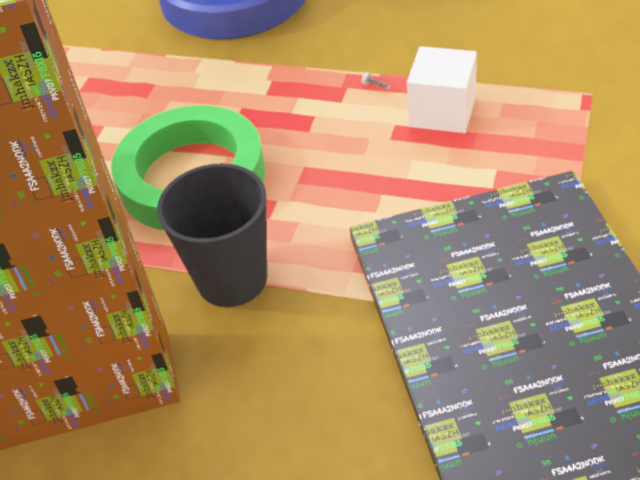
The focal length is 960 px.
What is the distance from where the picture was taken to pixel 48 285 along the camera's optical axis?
1.607 ft

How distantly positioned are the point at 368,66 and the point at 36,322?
0.390 metres

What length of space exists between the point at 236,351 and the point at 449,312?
0.137 metres

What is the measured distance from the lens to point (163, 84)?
80.3cm

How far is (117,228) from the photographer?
0.489 metres

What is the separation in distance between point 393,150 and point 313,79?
4.37 inches

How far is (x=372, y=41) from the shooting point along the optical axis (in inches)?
32.08

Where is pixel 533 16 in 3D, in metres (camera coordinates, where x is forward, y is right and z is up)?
(0.815, 0.181, 0.190)

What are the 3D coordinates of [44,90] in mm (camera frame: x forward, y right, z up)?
(408, -117, 63)

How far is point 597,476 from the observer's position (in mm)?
514

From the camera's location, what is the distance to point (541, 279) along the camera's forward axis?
0.608 m

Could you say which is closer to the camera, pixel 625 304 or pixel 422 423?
pixel 422 423

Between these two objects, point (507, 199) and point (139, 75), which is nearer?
point (507, 199)

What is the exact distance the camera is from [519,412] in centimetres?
54.5

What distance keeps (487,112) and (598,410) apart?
0.278m

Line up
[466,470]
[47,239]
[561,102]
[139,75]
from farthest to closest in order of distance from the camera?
[139,75] > [561,102] > [466,470] > [47,239]

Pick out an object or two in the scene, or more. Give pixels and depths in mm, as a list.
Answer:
- block (442, 89): 699 mm

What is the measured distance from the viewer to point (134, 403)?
578 millimetres
